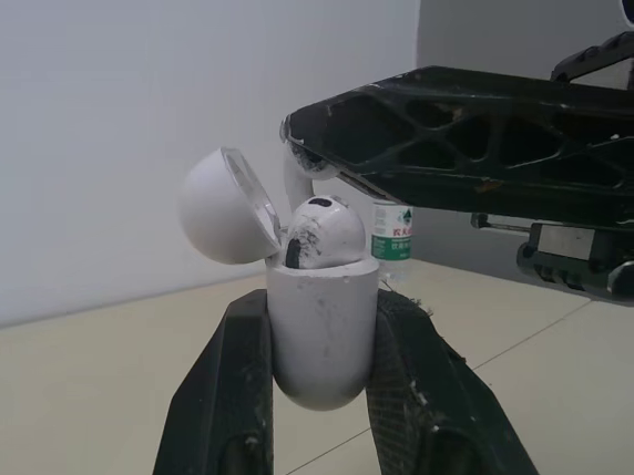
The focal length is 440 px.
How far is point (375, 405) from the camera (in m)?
0.079
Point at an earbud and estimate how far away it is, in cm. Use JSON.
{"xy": [327, 233], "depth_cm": 7.6}
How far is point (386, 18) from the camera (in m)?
0.824
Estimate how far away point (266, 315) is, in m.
0.081
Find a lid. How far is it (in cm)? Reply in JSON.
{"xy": [228, 215], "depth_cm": 7.4}
